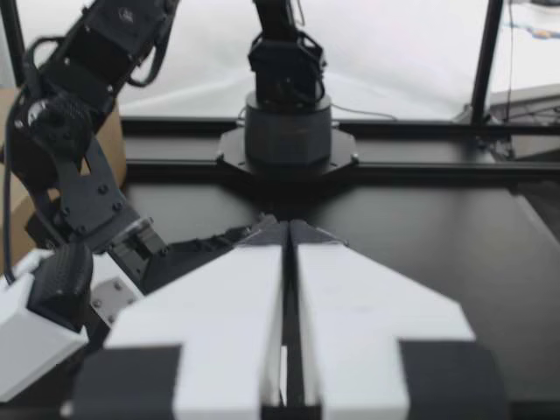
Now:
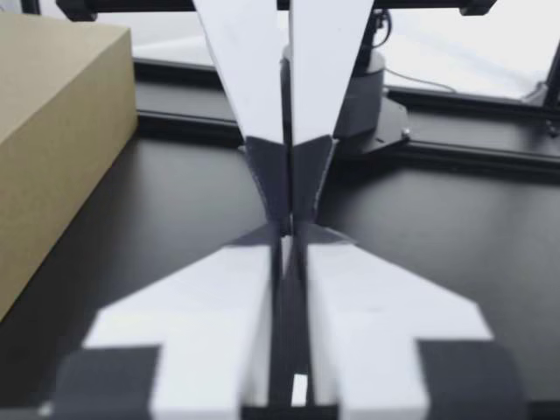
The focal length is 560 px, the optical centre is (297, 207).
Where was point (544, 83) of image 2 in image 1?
[470, 105]
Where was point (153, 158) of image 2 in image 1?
[144, 198]
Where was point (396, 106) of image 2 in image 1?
[346, 135]
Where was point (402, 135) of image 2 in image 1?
[352, 158]
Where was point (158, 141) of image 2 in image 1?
[147, 184]
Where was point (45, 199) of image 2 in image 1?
hidden
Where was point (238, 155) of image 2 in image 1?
[216, 189]
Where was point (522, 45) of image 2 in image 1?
[449, 75]
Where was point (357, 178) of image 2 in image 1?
[318, 197]
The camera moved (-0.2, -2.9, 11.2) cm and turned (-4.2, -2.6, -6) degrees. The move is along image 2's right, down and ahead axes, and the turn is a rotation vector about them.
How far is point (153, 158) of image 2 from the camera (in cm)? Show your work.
In image 1: (144, 198)
Lens distortion: small
Corrected for the turn = (144, 198) rotated by (4.2, 2.6, 6) degrees = (174, 143)
Parallax in x = 174 - 153 = 21 px
Pixels from centre = 174 - 297 = -123 px
Depth = (focal length × move right - pixels from centre × move ahead) / parallax = (560 × (-0.2) - (-123) × 11.2) / 21 = (-112 - (-1377.6)) / 21 = 1265.6 / 21 = 60.3 cm
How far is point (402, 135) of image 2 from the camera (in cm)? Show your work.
In image 1: (352, 158)
Lens distortion: small
Corrected for the turn = (352, 158) rotated by (4.2, 2.6, 6) degrees = (385, 123)
Parallax in x = 385 - 402 = -17 px
Pixels from centre = 385 - 297 = 88 px
Depth = (focal length × move right - pixels from centre × move ahead) / parallax = (560 × (-0.2) - 88 × 11.2) / (-17) = (-112 - 985.6) / (-17) = -1097.6 / (-17) = 64.6 cm
